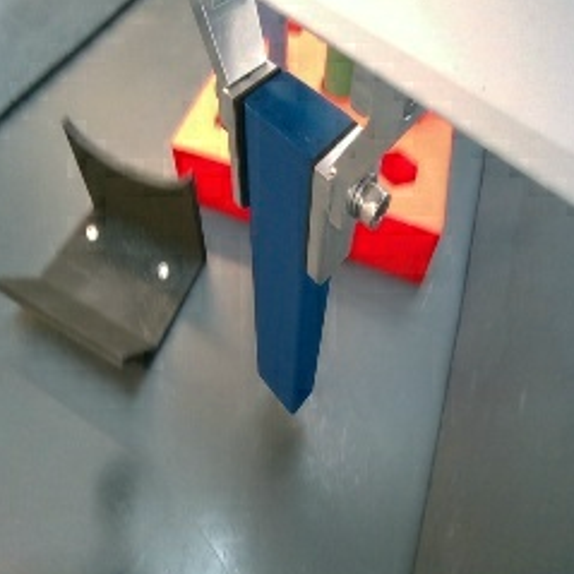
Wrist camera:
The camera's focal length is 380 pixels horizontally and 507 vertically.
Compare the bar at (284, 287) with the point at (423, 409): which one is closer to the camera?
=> The bar at (284, 287)
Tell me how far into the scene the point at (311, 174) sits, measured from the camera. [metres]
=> 0.122 m
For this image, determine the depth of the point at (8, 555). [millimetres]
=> 219 mm
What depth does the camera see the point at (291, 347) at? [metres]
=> 0.191 m
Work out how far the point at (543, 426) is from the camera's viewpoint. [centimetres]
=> 21.2 cm
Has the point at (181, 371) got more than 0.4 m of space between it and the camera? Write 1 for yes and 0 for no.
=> 0
